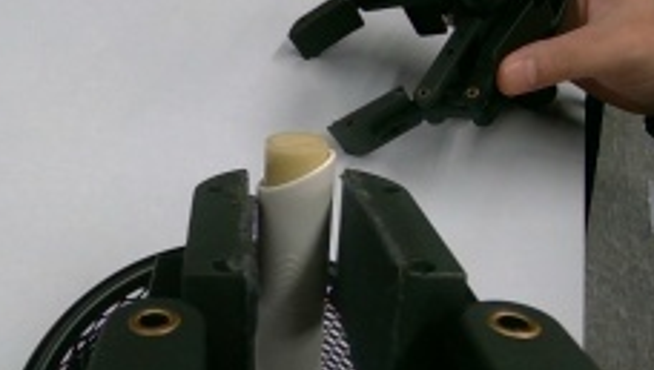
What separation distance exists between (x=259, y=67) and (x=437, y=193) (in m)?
0.120

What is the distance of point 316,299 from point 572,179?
283 mm

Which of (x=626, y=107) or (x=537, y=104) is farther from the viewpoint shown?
(x=537, y=104)

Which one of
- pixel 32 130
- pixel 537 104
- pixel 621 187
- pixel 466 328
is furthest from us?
pixel 621 187

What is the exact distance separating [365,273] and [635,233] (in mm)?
1498

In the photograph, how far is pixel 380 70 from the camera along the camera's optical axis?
1.232ft

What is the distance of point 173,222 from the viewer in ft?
0.855

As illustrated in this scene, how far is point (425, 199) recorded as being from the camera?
311 mm

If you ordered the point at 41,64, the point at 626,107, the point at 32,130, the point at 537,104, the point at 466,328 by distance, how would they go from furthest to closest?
the point at 537,104 > the point at 626,107 > the point at 41,64 > the point at 32,130 > the point at 466,328

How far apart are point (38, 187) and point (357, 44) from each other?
0.703 ft

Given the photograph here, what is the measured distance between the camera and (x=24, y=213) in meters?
0.242

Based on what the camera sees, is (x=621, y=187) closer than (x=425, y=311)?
No

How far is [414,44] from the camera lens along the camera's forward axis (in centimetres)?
40.4

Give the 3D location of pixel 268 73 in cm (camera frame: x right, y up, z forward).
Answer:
(-3.4, 6.3, 34.8)

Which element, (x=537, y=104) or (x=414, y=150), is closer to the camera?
(x=414, y=150)

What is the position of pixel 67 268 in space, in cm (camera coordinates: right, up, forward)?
(-10.1, -3.3, 23.1)

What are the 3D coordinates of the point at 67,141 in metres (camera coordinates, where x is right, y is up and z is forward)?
(-0.120, 0.020, 0.274)

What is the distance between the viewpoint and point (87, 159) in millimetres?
271

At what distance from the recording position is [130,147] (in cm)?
28.3

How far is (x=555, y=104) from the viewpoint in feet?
1.300

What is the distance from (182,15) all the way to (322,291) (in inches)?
11.88

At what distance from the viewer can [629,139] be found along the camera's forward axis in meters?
1.686

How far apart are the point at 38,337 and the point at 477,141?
0.243m
